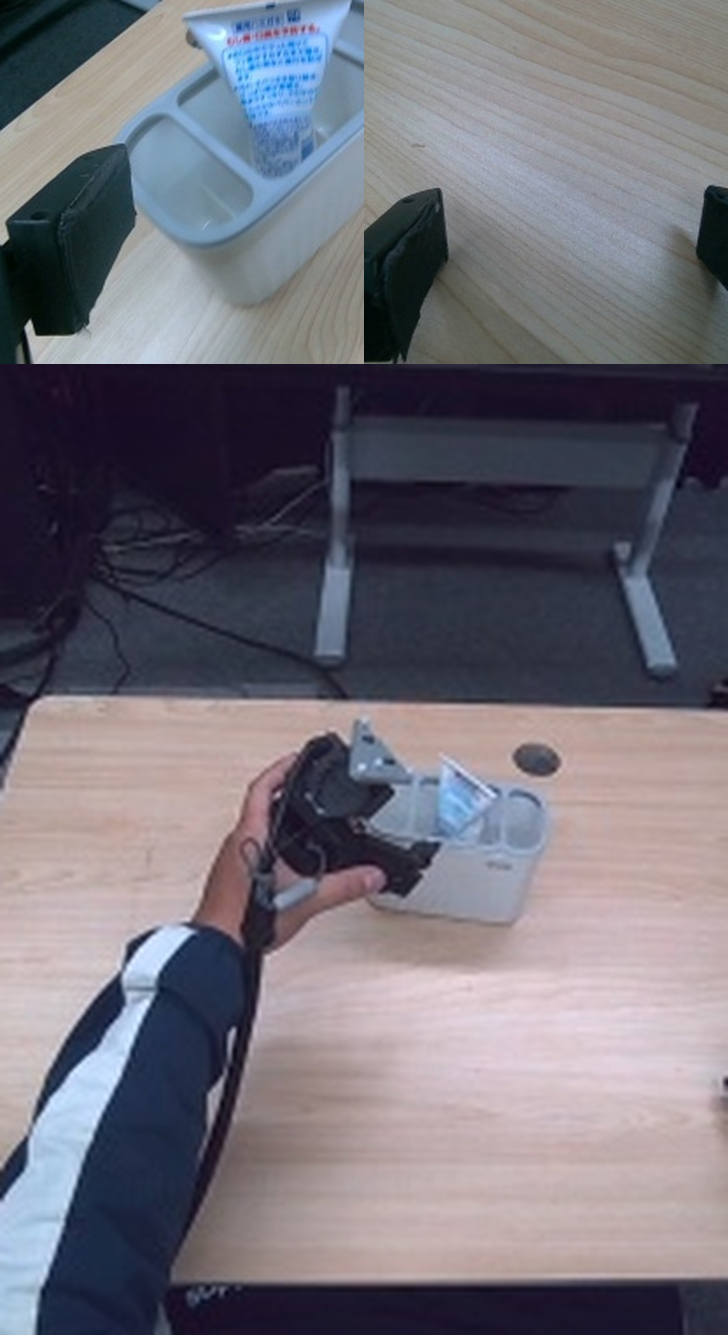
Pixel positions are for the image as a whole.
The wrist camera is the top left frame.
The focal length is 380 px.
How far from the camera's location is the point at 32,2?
1787 millimetres

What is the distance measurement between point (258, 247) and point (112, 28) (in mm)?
1534

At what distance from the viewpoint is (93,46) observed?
4.921ft

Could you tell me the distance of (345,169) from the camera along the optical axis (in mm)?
167

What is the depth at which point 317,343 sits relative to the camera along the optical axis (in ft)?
0.670

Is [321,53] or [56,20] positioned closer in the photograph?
[321,53]

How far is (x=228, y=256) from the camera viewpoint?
0.151 m

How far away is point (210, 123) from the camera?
0.630 feet

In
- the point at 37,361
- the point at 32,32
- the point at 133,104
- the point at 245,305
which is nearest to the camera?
the point at 245,305

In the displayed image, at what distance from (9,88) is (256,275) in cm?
151.9

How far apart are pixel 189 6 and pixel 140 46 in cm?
7.3

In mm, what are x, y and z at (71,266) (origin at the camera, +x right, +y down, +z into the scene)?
(-20, 16, 75)

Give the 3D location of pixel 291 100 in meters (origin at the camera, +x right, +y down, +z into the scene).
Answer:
(0.044, -0.033, 0.148)

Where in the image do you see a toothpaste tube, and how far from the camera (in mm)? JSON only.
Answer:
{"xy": [275, 93], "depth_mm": 148}

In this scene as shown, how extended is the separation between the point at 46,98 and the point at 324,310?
0.310 m

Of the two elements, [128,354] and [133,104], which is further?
[133,104]

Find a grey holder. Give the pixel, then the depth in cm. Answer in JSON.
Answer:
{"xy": [285, 225], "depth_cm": 16.3}

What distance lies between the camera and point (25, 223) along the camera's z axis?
73 millimetres

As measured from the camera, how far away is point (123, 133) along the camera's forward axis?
0.174 meters
